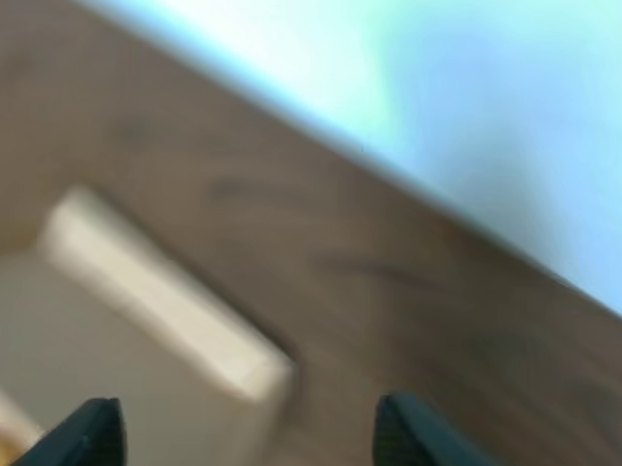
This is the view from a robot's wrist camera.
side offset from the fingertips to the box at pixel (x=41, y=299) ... 5.1 inches to the left
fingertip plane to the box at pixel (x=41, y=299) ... 8.7 inches
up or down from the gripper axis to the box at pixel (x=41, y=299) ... down
